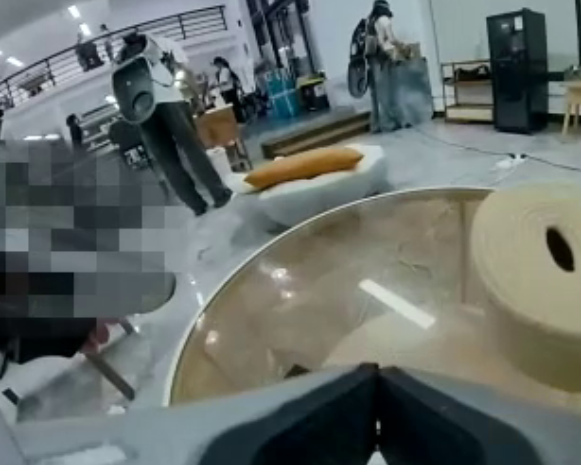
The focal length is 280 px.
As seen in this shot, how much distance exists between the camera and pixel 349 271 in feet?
1.93

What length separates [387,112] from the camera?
3.17m

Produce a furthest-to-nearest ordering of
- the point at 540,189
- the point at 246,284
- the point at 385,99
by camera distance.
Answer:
1. the point at 385,99
2. the point at 246,284
3. the point at 540,189

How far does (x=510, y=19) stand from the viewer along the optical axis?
1509mm

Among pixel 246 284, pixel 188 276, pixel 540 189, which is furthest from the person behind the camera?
pixel 188 276

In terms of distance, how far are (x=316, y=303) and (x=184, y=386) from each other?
0.30 metres

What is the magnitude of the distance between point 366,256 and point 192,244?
1.66 m

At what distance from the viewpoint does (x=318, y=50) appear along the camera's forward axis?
190.42 inches

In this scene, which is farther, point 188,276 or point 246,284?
point 188,276

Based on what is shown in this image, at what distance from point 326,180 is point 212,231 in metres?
1.08

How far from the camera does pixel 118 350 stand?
127.3 cm

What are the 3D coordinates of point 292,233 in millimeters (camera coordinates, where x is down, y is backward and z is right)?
(2, -550, 3)

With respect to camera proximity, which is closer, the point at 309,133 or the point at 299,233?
the point at 299,233

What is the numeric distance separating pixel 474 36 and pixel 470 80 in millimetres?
594

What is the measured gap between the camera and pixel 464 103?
2.78 meters

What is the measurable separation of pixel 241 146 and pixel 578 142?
135.83 inches

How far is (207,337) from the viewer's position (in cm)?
42.1

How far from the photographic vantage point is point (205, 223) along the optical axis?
228.8 cm

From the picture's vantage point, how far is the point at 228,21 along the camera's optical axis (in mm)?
7273

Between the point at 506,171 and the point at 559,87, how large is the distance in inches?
64.81

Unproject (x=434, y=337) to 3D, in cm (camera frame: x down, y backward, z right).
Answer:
(22.2, -51.7, 28.4)

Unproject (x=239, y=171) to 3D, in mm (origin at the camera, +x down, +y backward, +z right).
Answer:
(-733, -3510, -629)

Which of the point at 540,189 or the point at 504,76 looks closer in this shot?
the point at 540,189
